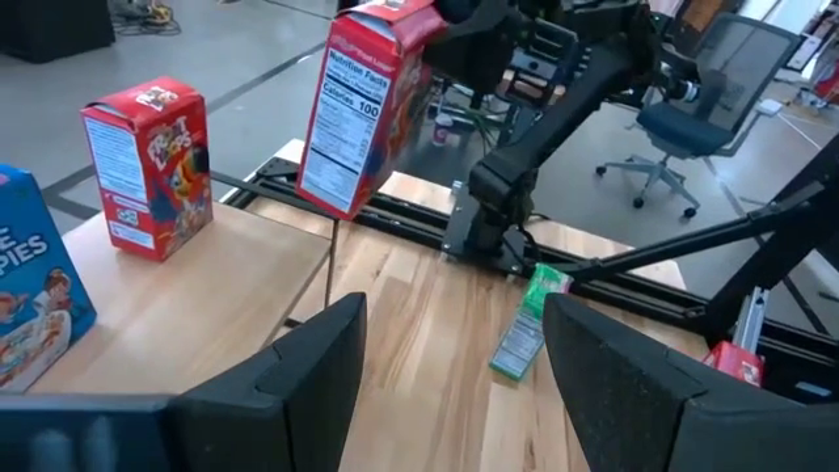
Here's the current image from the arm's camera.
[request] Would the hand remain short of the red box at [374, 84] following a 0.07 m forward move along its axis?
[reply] yes
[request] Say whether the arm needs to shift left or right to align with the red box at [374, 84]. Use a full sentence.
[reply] Measured against the claw, the red box at [374, 84] lies left.
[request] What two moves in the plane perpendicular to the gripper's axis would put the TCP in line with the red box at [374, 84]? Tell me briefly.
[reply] Move 0.036 m to the left and 0.056 m up.
